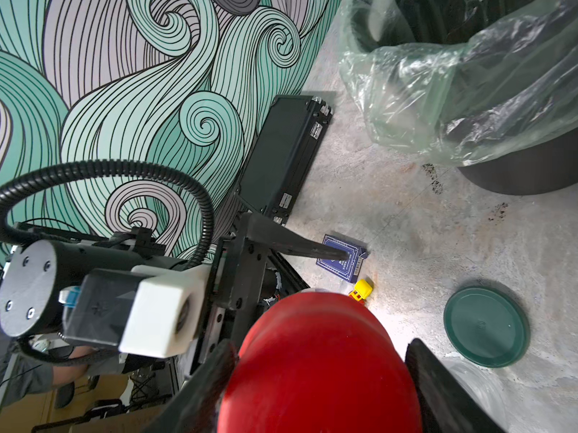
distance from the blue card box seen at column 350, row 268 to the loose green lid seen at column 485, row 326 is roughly 195mm
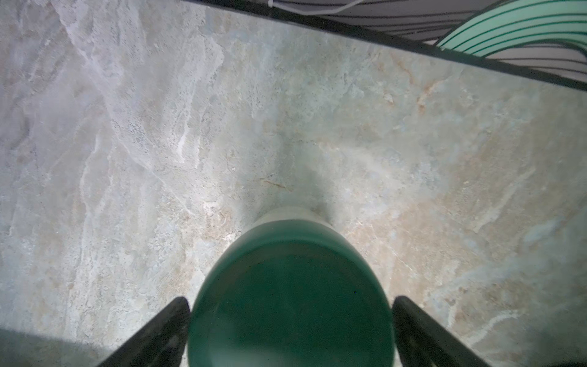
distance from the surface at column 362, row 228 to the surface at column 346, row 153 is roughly 65mm
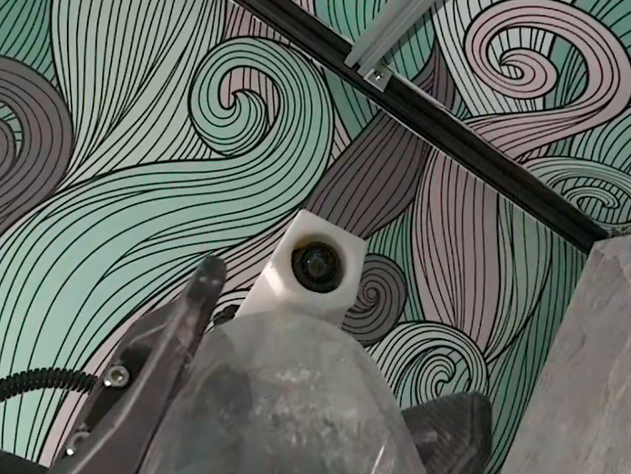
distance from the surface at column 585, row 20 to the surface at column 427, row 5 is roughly 140mm
